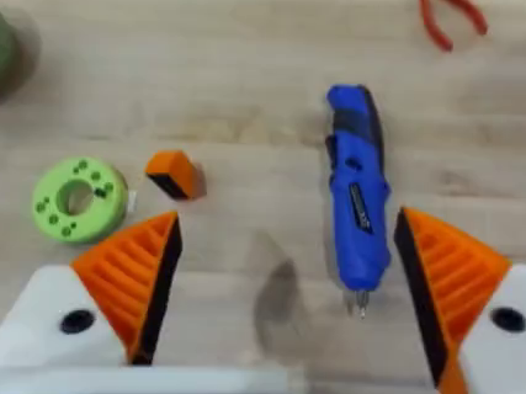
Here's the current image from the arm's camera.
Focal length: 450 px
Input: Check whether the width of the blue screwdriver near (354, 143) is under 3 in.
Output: yes
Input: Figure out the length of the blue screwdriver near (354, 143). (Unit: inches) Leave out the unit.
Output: 8.0
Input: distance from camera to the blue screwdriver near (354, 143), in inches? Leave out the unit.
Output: 16.7
